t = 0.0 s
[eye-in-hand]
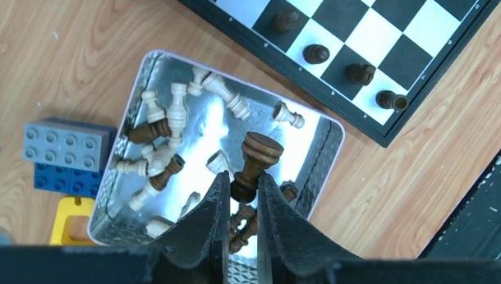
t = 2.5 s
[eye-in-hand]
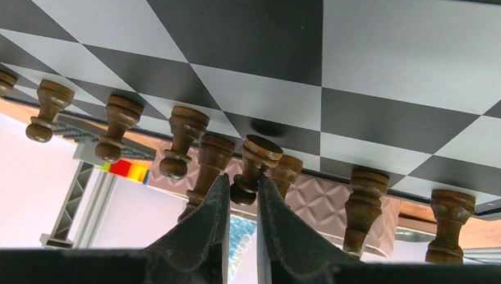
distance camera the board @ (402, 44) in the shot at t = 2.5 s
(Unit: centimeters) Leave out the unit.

6.1

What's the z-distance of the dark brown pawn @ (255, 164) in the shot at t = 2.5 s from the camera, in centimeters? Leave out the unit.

13.7

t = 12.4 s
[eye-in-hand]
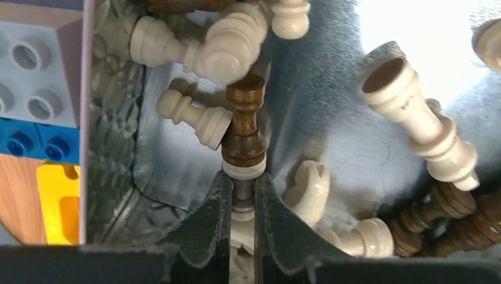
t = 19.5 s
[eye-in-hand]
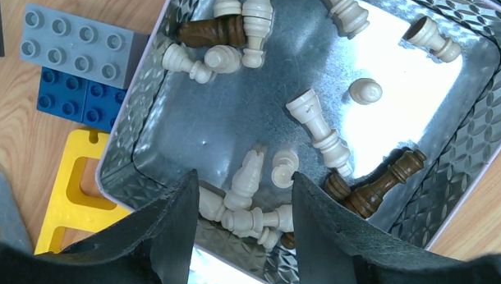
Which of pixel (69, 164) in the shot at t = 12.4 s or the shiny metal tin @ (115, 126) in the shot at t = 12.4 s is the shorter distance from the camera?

shiny metal tin @ (115, 126) in the shot at t = 12.4 s

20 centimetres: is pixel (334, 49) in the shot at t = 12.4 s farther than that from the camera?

Nope

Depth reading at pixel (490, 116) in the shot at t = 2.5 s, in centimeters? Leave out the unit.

7.7

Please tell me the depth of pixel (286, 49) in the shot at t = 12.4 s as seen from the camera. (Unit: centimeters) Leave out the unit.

12.3

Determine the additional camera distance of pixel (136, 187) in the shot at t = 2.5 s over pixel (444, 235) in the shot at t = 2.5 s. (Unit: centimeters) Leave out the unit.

66.7

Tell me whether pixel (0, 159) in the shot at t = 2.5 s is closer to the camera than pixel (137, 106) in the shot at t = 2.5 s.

Nope

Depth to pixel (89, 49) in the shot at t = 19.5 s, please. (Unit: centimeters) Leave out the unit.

19.1

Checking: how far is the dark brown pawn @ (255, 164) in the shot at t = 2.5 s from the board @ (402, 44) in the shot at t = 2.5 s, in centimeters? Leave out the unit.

8.4

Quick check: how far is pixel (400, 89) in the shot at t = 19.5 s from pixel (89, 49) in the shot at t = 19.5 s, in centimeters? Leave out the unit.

17.6

